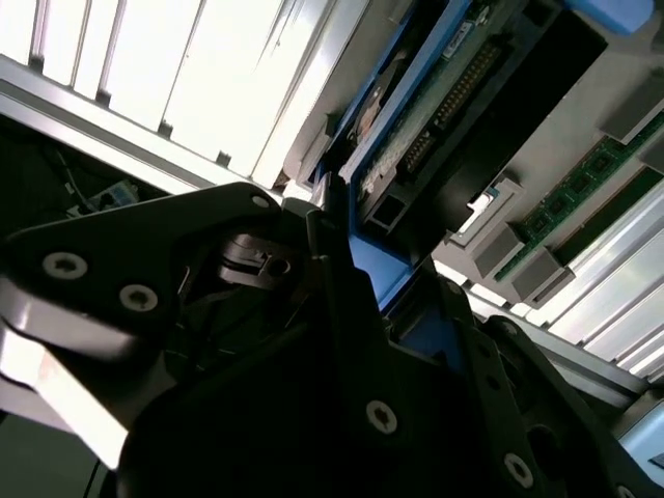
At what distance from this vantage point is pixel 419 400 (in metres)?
0.08

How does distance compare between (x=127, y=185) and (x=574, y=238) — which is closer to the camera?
(x=574, y=238)

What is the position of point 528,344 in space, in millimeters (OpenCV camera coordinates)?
(55, 27, 113)

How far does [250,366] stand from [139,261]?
28 millimetres

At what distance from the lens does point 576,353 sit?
34.6cm

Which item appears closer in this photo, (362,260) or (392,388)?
(392,388)

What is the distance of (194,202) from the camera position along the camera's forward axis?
9.7cm

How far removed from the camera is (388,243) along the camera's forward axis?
11.9 cm

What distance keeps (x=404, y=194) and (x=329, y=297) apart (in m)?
0.04

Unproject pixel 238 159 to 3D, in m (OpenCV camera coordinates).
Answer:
(-0.061, -0.058, 0.269)

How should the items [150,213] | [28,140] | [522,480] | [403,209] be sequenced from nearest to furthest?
[522,480]
[150,213]
[403,209]
[28,140]

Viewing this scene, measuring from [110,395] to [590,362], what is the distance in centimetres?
39.5

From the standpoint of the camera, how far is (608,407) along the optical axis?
1.253 feet

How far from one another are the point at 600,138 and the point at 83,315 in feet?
0.92

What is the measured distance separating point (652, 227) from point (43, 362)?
347 millimetres

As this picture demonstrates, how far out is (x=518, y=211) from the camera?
0.27 meters

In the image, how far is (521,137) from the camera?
0.10m

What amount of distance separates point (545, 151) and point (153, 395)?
0.26 metres

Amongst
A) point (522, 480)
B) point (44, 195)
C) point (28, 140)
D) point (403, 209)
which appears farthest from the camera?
point (44, 195)

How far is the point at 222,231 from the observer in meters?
0.10

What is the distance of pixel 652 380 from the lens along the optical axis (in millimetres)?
358

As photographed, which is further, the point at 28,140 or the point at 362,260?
the point at 28,140

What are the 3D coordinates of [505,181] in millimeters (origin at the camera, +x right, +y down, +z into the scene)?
(106, -40, 248)
